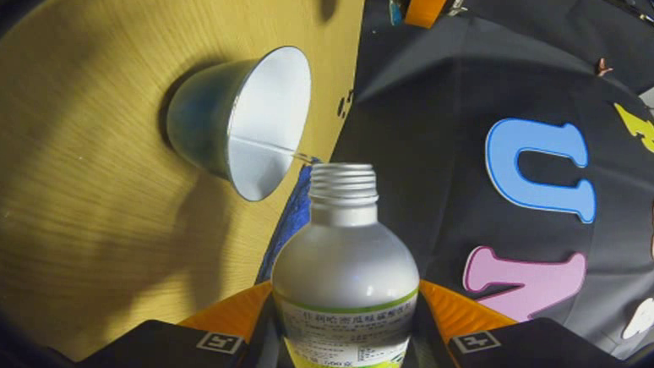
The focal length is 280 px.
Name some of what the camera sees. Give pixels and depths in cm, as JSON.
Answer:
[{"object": "bottle", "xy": [345, 276], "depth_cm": 9.7}]

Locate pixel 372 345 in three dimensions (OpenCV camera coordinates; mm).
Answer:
(18, 81, 98)

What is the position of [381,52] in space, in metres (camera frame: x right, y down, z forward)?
(0.122, -0.346, 0.549)

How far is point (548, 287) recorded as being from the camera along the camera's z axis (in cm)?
37.1

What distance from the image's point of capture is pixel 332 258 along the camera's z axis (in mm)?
101

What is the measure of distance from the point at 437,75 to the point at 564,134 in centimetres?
33.9

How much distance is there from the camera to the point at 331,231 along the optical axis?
108mm

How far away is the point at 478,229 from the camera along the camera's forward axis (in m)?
0.469

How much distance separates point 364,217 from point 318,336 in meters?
0.063

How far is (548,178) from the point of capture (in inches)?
17.47

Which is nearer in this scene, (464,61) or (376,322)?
(376,322)

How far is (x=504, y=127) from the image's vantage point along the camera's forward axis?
0.481 meters

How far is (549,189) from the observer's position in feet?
1.425

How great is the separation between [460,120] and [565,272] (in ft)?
1.486

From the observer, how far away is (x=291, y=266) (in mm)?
107

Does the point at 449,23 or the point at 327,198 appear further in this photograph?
the point at 449,23

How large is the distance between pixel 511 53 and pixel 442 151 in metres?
0.324

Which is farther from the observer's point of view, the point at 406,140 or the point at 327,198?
the point at 406,140
